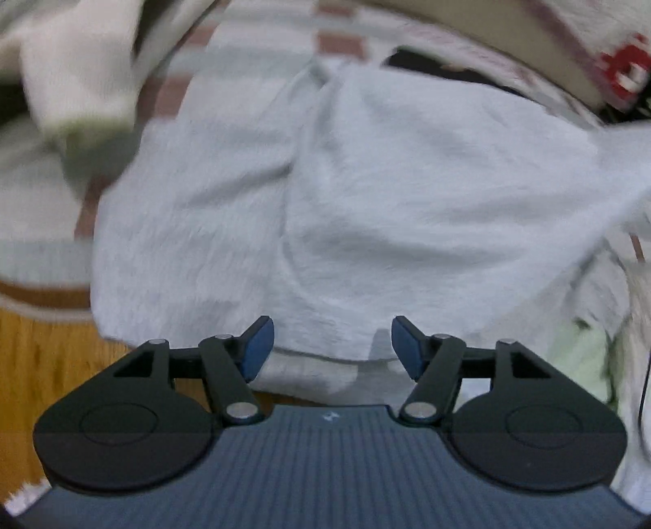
Question: How much distance separates the camera from the point at <250, 154>? I need it in mm.
Answer: 239

Question: From where the camera stands, is the point at <145, 301> or the point at <460, 40> closer?
Answer: point at <145, 301>

Question: what is distance of the point at <572, 299> to the camera
I need it in mm.
Answer: 244

Question: From the camera's point of view, is the point at <350, 16> more than 200 mm away? Answer yes or no.
Answer: Yes

Question: Looking at this photo, what's the depth of the point at <121, 206>? I need it in mm.
Answer: 194

